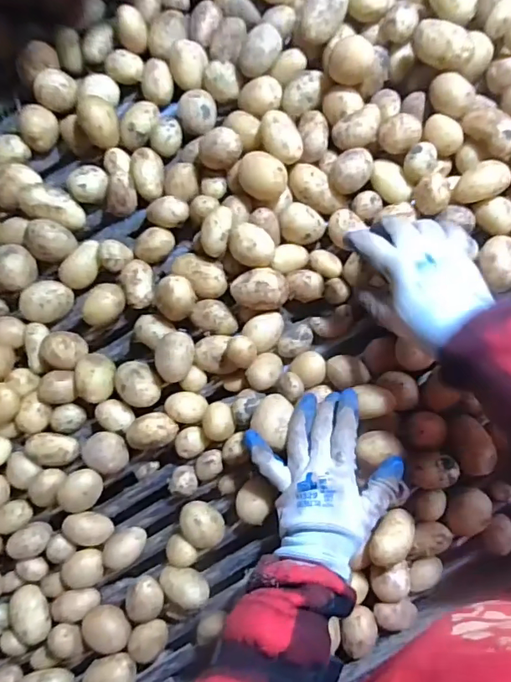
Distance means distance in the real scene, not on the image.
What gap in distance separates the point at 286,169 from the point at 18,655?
61.1cm

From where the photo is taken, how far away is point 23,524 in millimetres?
574

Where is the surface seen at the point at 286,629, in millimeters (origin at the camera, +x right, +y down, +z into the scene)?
(27, 233, 376)

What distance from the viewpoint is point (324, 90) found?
1.914 feet

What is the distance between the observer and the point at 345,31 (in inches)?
23.02

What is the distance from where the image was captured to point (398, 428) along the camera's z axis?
50.4cm

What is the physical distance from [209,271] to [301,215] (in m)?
0.12

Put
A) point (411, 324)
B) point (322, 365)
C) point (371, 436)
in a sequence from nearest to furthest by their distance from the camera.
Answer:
1. point (411, 324)
2. point (371, 436)
3. point (322, 365)

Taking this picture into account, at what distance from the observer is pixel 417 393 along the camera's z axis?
0.51 m

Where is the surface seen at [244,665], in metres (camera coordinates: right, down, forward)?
(-0.008, 0.267, 0.384)

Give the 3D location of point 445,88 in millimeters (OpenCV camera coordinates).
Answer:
(200, -256, 531)

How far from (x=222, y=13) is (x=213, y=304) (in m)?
0.33

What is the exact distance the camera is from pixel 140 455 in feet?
1.93

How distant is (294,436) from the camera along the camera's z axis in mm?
486

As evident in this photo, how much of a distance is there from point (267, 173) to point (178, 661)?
0.54 metres

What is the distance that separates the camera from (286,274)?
22.04 inches

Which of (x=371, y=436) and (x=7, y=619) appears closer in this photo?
(x=371, y=436)

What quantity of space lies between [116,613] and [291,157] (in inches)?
20.57

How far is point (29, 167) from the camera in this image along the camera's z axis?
63.8 cm

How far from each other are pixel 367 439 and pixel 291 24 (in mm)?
463

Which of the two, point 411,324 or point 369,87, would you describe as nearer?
point 411,324

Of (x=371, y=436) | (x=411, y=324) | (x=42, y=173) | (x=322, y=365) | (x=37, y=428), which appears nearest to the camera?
(x=411, y=324)
